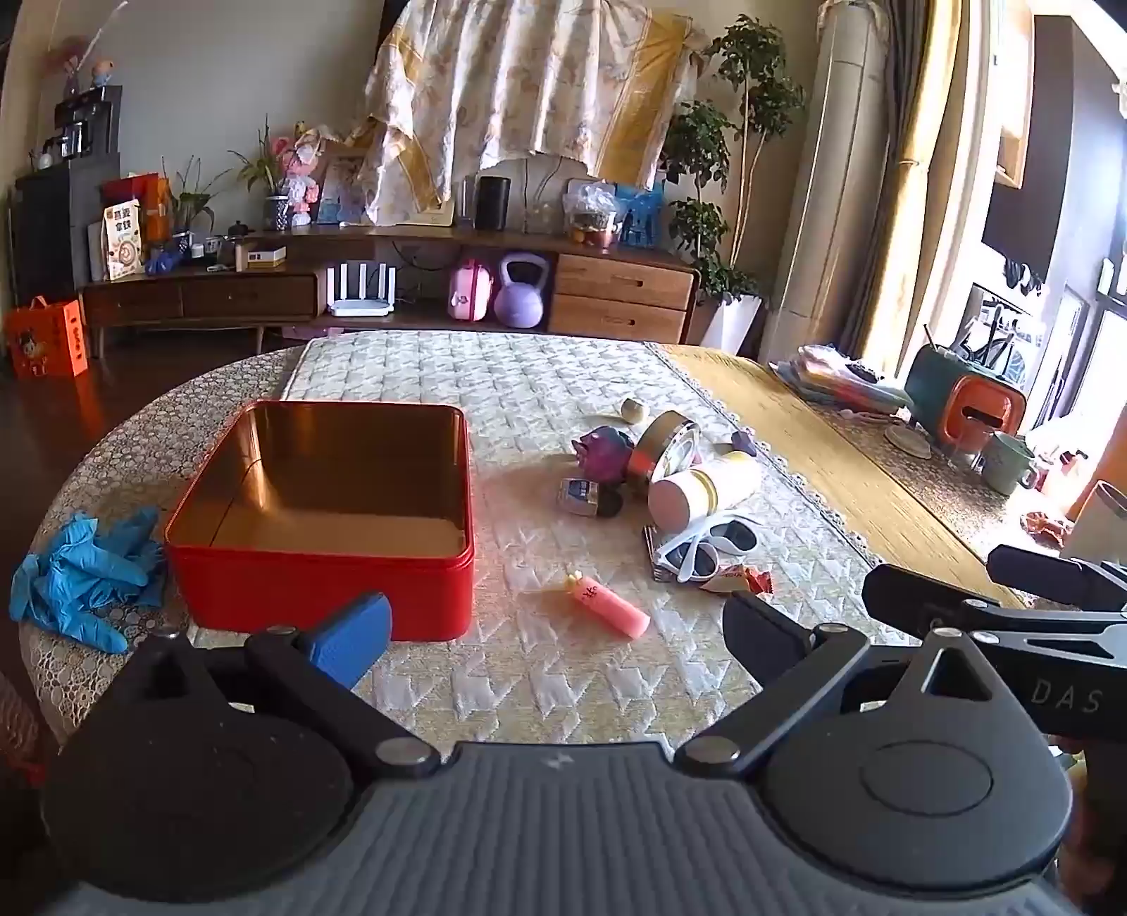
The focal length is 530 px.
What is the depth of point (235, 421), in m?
0.348
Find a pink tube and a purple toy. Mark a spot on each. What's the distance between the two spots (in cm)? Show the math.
Pink tube: pixel (584, 590), depth ≈ 32.8 cm
Purple toy: pixel (604, 449), depth ≈ 43.6 cm
Gap in the image plane ≈ 9.5 cm
Depth gap = 43.6 - 32.8 = 10.8 cm
Total distance = √(gap in the image plane² + depth gap²) = √(9.5² + 10.8²) = 14.4 cm
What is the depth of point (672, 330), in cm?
188.3
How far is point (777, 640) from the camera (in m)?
0.102
